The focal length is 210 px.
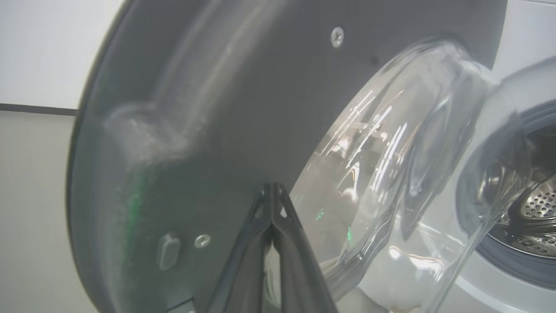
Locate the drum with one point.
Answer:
[534, 204]

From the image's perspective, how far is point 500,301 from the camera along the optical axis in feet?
1.206

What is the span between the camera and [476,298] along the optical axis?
0.388 meters
